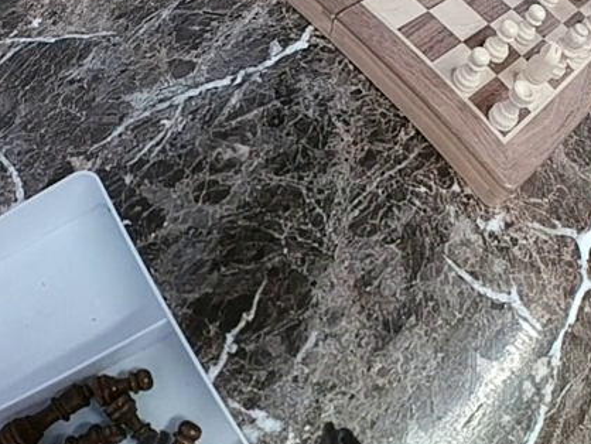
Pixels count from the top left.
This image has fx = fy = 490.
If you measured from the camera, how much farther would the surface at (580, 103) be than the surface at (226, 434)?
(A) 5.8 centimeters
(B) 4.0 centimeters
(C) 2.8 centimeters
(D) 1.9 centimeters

(A)

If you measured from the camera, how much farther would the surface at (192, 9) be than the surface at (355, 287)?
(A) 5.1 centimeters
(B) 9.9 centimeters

(A)

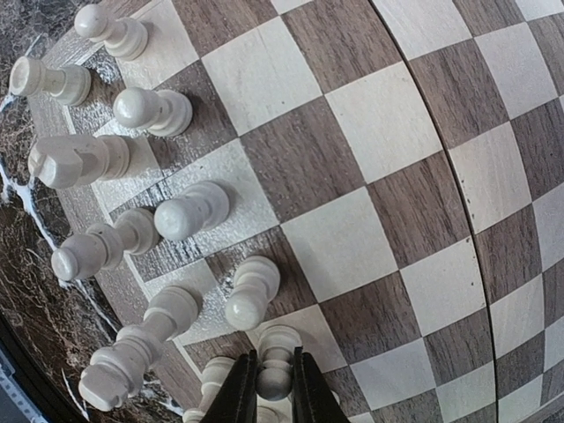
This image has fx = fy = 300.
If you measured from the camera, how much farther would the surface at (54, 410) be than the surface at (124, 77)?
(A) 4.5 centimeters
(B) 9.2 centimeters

(B)

